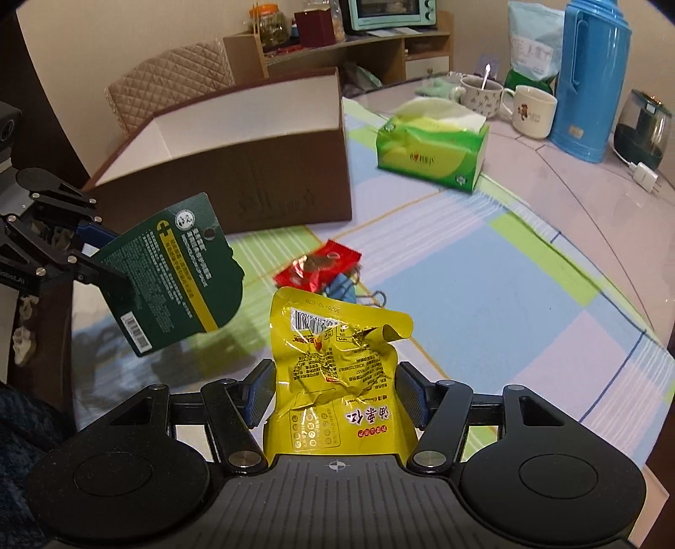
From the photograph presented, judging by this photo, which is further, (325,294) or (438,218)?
(438,218)

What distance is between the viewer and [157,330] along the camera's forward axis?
201 mm

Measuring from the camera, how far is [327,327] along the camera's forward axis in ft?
0.496

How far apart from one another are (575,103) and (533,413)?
569mm

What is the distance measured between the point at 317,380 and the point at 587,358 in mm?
259

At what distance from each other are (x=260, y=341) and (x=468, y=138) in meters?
0.329

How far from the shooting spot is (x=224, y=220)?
34.9 centimetres

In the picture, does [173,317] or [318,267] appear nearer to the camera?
[173,317]

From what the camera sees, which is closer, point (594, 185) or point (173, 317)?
point (173, 317)

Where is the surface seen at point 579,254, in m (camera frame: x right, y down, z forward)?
(0.283, -0.044, 0.287)

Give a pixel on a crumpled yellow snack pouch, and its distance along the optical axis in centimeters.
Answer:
[333, 359], 14.3 centimeters

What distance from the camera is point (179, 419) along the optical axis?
0.079 meters

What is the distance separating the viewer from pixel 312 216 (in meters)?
0.348

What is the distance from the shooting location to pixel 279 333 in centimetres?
15.1

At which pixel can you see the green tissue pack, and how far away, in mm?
[430, 148], 339 mm

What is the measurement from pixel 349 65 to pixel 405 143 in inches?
40.11

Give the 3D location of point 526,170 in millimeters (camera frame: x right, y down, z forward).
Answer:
(288, -185, 391)

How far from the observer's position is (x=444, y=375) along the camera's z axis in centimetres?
24.0

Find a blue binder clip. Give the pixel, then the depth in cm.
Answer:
[344, 287], 28.6 cm

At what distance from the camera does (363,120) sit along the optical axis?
19.94 inches
